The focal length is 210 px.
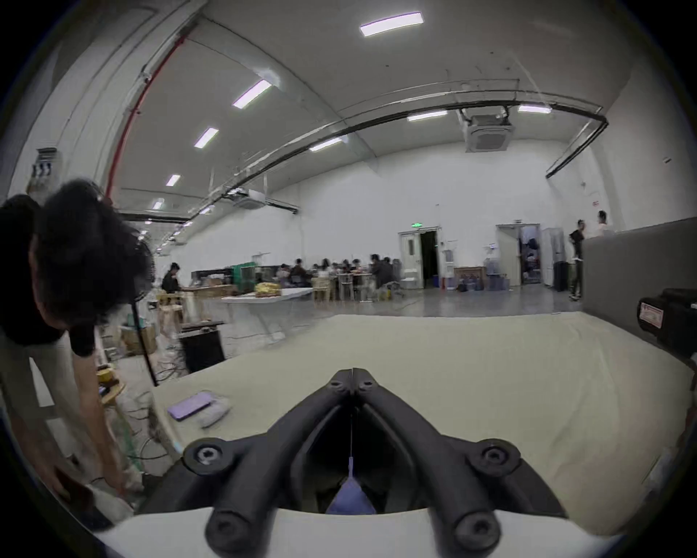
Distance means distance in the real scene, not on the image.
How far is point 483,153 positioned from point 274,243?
10.01m

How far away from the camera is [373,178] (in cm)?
745.0

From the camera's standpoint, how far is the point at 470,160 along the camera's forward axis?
5.73 metres

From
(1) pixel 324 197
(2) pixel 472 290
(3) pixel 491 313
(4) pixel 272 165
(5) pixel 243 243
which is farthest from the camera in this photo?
(5) pixel 243 243

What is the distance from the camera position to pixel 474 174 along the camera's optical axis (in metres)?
5.76

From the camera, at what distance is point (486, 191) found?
5660 mm

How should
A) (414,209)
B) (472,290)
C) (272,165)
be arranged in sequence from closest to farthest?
(272,165), (472,290), (414,209)

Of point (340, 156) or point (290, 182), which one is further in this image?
point (290, 182)

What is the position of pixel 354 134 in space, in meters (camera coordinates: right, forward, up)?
(0.197, 5.633, 4.714)

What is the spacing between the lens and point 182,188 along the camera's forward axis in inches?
261.35

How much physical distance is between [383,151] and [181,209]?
10476 mm

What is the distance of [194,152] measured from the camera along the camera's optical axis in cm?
479.2

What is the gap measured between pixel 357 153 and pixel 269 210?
19.900 ft

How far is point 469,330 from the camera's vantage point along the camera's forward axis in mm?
1031

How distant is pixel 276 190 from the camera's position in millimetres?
9653

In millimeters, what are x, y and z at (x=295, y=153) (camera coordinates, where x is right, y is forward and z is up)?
(-1232, 4125, 2940)

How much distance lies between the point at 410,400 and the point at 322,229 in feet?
28.24

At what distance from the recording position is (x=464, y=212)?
6123mm

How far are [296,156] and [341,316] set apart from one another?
7.41 metres

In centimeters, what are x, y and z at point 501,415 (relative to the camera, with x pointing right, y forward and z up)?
(38.1, 34.8, -34.0)

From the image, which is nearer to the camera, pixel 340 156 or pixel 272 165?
pixel 272 165

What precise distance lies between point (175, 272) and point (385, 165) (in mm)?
7674
